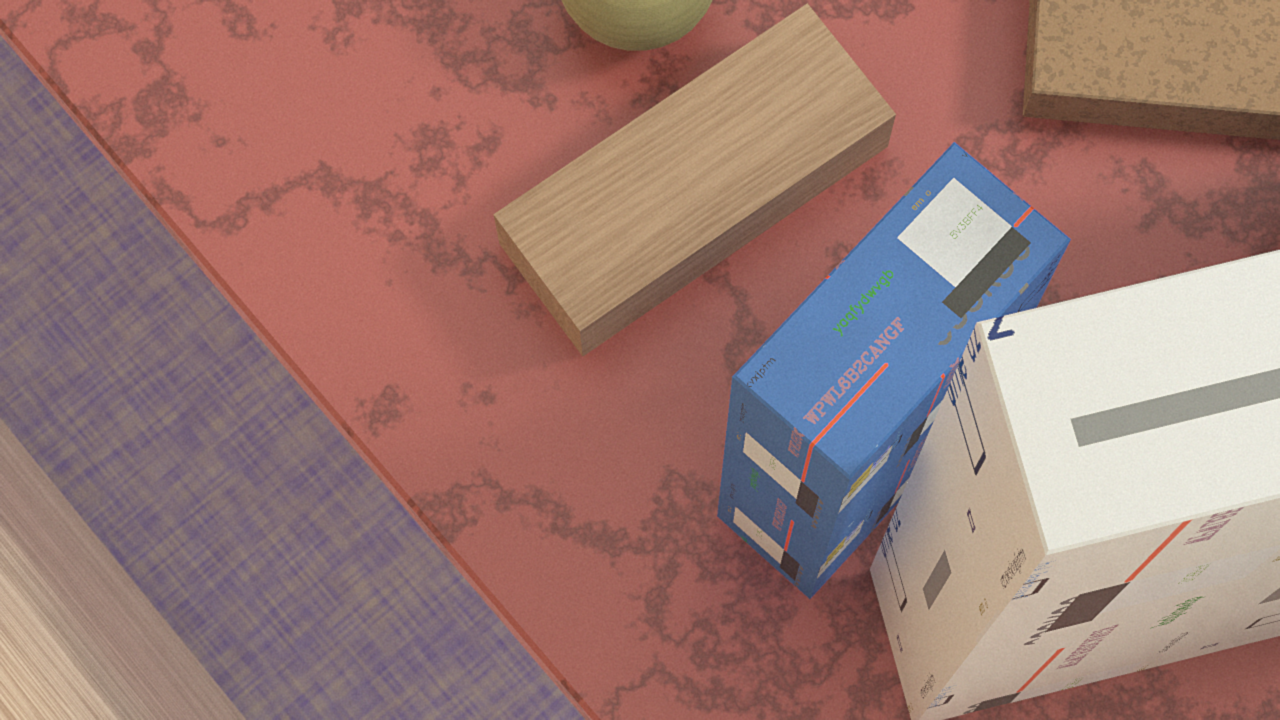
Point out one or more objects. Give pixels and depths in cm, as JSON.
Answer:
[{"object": "box", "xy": [874, 366], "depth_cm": 65.3}]

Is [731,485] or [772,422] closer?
[772,422]

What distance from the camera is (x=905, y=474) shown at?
768mm

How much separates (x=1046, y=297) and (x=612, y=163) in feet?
0.513

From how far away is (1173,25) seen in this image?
84.4 cm

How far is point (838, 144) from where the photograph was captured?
0.826 metres

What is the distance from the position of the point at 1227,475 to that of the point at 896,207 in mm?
160

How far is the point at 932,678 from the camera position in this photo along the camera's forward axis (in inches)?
28.91

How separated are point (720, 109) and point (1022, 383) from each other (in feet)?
1.019

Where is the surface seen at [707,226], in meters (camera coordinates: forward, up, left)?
(0.818, 0.045, -0.023)

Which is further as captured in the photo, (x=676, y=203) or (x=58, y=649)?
(x=676, y=203)

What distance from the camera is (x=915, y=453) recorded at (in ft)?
2.442

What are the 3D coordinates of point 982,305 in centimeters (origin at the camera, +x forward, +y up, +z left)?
(65.7, 1.5, -9.2)

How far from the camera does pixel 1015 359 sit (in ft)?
1.769

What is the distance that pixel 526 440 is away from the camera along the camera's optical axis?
2.724ft

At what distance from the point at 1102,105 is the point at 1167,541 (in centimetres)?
32.1

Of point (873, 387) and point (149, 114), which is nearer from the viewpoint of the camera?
point (873, 387)

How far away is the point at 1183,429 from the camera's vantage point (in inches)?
21.04
